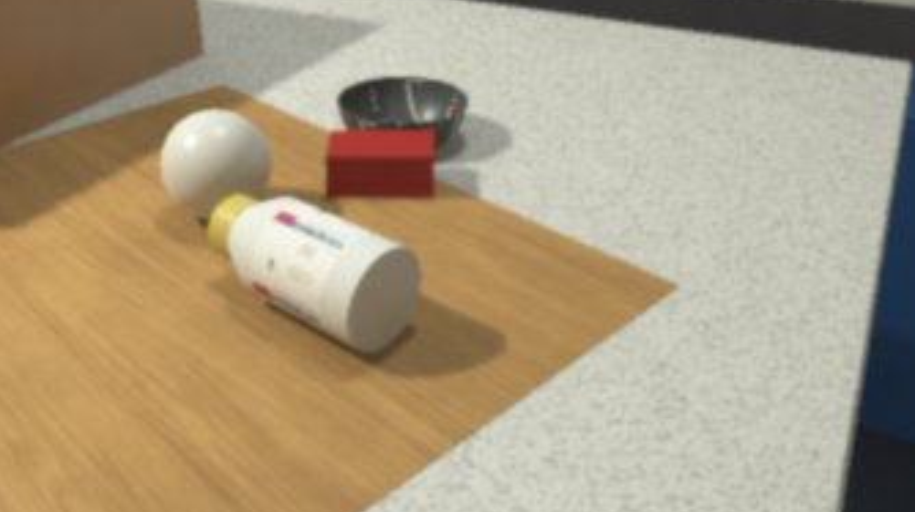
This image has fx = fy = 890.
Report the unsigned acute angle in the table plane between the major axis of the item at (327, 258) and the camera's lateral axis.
37°
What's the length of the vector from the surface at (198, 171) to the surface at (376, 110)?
7.0in
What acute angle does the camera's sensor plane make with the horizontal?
59°
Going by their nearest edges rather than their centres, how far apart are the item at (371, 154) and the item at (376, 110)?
0.2in
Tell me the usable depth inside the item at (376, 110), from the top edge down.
1.0in
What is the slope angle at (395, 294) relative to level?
90°
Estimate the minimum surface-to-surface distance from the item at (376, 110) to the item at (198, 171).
2.7in
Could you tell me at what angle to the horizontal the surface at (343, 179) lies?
90°
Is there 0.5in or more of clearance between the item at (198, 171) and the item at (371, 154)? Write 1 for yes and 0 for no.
1
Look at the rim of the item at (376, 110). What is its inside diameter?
3.1in
